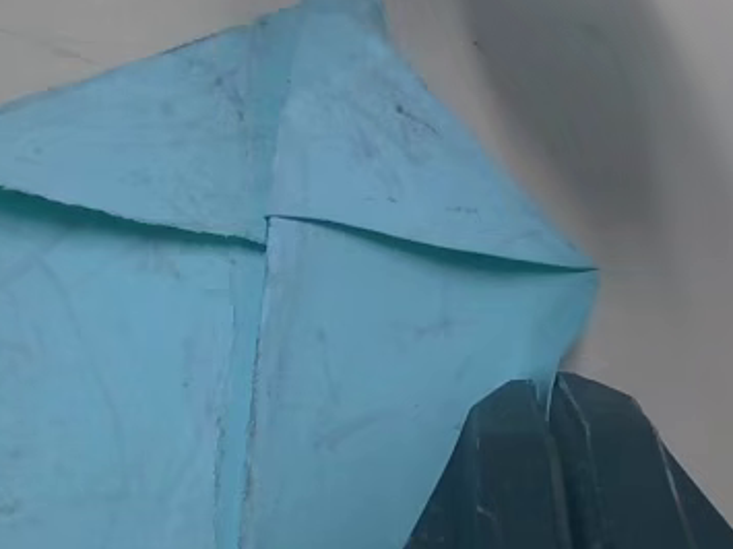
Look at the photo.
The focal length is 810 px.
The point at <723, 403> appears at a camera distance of 127 mm.
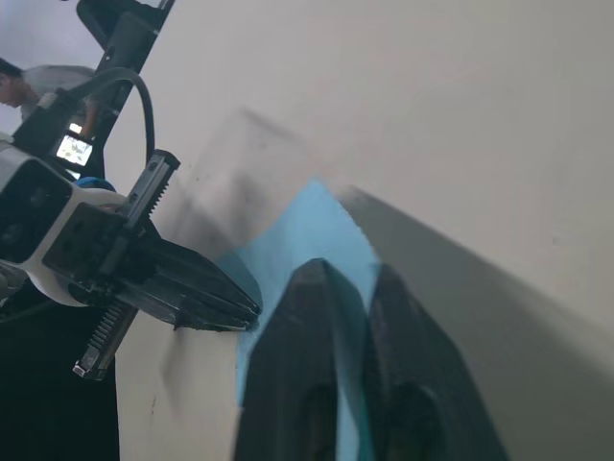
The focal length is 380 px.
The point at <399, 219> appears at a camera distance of 118 mm.
